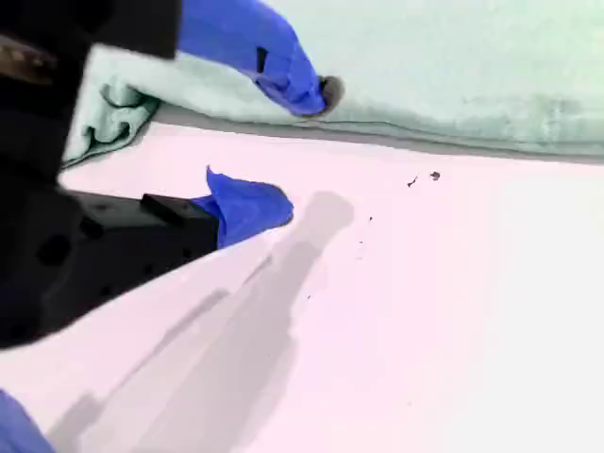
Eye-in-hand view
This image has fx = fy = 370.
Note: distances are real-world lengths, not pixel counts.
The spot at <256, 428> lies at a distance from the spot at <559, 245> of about 9.5cm.
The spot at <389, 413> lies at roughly 9.2cm from the camera.
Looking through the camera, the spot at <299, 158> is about 14.8cm away.
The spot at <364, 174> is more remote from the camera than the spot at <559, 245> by 3.5cm.
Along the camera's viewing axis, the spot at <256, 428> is 10.1cm out.
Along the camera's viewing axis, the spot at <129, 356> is 12.8cm out.
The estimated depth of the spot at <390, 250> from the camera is 11.4cm.
